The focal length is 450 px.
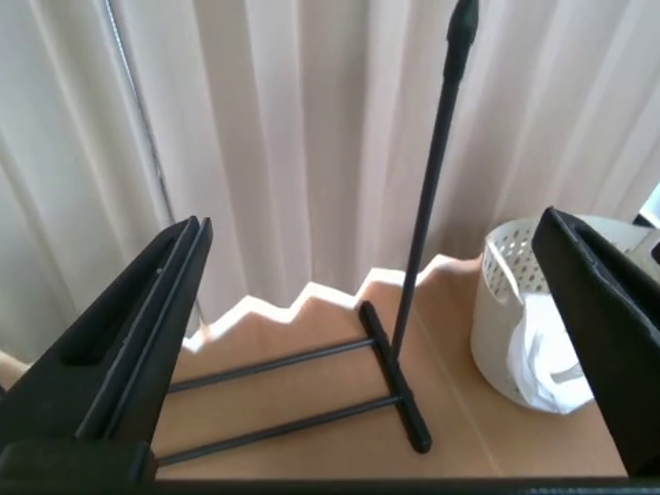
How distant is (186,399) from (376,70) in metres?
0.848

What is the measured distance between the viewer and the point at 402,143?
1053 mm

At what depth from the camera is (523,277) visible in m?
1.191

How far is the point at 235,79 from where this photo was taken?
79.9 cm

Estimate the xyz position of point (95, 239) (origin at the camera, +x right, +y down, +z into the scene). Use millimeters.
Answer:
(-481, -16, 933)

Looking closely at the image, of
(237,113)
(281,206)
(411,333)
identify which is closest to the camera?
(237,113)

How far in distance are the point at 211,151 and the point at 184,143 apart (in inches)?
2.36

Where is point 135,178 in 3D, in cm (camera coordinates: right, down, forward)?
(-36.0, -12.9, 84.0)

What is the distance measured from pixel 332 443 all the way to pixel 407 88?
79.6cm

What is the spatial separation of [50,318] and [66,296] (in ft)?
0.335

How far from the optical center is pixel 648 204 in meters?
1.434

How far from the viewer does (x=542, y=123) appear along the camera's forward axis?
108.0 cm

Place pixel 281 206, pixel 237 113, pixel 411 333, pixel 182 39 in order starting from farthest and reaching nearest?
pixel 411 333 > pixel 281 206 > pixel 237 113 > pixel 182 39

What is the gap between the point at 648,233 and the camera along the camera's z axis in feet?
3.298

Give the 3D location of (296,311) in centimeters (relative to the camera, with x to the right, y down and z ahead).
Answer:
(-9.3, 18.0, 127.2)

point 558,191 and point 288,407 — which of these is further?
point 558,191

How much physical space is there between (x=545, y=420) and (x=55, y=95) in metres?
1.197

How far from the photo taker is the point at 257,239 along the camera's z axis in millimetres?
1074

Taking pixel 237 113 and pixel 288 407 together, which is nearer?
pixel 237 113

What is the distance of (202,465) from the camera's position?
96.6 centimetres

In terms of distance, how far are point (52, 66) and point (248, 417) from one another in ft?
2.600

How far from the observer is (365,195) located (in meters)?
1.086

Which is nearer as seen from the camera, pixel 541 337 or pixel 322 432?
pixel 541 337
